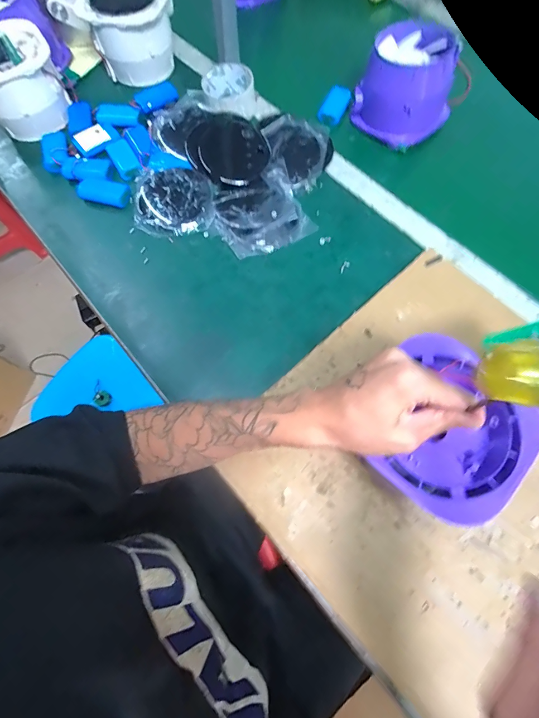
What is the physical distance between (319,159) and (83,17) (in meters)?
0.47

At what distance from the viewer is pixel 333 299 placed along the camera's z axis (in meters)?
0.46

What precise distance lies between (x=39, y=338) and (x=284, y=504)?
1.26 metres

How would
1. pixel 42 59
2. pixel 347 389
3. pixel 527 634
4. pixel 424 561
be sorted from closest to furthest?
1. pixel 527 634
2. pixel 347 389
3. pixel 424 561
4. pixel 42 59

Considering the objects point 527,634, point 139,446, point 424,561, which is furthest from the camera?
point 424,561

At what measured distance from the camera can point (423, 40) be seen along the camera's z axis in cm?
53.8

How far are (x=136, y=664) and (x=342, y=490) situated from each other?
230 mm

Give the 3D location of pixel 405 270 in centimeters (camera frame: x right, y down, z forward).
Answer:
(18.0, -11.7, 46.5)

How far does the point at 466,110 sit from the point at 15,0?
0.78 m

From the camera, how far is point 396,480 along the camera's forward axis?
28.9cm

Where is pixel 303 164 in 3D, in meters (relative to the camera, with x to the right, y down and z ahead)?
(0.052, -0.296, 0.537)

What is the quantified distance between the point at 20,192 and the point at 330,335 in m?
0.52

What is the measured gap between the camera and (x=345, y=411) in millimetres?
252

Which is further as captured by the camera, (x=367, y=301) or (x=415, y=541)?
(x=367, y=301)

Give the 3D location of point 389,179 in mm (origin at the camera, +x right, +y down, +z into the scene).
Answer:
(233, -347, 684)

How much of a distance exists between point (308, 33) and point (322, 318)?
808mm

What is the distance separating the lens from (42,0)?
60.8 cm

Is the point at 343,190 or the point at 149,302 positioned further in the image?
the point at 343,190

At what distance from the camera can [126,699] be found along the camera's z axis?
0.585 feet

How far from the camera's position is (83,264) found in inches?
18.91

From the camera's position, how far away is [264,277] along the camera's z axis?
0.48 meters

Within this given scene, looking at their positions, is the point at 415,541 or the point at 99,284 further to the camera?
the point at 99,284

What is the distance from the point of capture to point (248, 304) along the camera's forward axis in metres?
0.46
